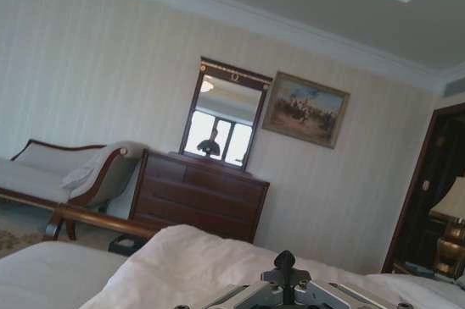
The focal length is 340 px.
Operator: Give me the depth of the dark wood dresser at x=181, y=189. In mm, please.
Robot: 3031 millimetres
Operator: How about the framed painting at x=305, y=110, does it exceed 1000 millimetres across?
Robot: nope
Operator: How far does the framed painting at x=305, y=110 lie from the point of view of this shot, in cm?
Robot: 351.6 centimetres
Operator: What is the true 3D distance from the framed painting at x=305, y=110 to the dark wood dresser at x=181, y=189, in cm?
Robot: 153.8 centimetres
